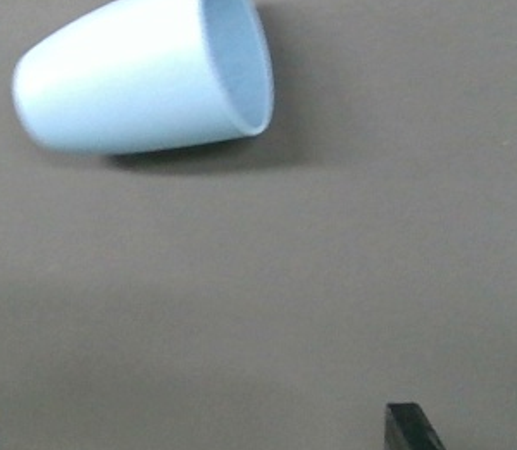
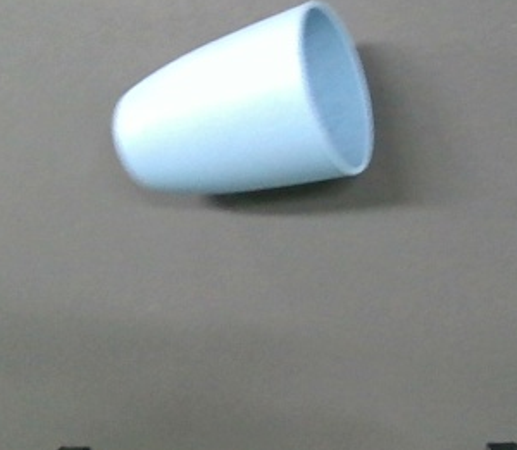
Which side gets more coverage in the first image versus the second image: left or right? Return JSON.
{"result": "right"}

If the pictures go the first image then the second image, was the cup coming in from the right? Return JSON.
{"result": "no"}

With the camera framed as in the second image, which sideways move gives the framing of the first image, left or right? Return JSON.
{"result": "right"}

